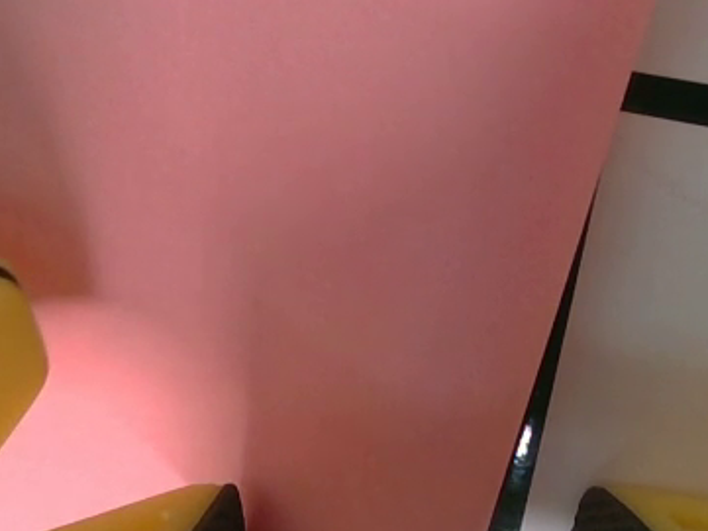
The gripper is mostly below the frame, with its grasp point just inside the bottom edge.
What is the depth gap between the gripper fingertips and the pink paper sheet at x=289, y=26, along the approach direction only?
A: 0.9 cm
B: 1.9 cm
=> B
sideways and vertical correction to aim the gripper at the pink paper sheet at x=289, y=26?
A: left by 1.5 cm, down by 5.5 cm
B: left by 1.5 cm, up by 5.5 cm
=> B
